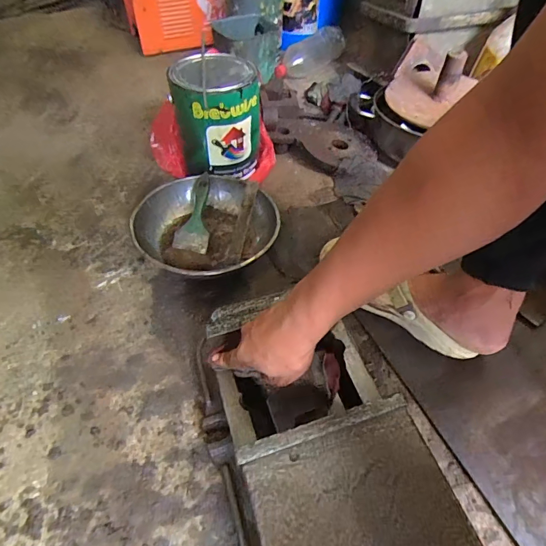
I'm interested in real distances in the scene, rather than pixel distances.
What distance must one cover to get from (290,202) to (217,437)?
49.2 centimetres

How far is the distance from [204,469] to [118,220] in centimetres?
50.2

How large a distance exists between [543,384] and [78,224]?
2.742 feet

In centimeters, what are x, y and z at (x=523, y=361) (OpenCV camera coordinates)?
(36.8, 13.0, 56.7)

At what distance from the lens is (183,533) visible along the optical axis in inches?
16.85

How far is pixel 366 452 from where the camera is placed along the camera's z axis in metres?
0.369

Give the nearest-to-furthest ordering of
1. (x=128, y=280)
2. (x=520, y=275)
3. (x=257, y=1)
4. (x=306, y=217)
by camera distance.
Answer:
(x=520, y=275) → (x=128, y=280) → (x=306, y=217) → (x=257, y=1)

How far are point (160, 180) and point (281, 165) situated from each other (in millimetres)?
275

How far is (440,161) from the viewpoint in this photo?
0.247m

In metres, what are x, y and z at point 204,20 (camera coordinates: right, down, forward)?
(-0.241, -0.894, 1.368)

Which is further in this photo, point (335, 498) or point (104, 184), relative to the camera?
point (104, 184)

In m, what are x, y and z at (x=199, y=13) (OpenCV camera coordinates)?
(-0.257, -0.900, 1.340)

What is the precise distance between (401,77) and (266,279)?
61.2 centimetres

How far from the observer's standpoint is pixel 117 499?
1.477 feet

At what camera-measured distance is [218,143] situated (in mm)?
746

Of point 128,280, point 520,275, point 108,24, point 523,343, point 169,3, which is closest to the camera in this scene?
point 520,275

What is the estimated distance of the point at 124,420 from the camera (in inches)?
19.96

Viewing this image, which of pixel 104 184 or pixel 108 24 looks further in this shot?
pixel 108 24

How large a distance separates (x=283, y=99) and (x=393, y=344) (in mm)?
732

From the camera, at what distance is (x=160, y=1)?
124.5cm

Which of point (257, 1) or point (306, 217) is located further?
point (257, 1)

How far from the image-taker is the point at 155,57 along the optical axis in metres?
1.399

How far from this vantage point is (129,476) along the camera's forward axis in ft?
1.527
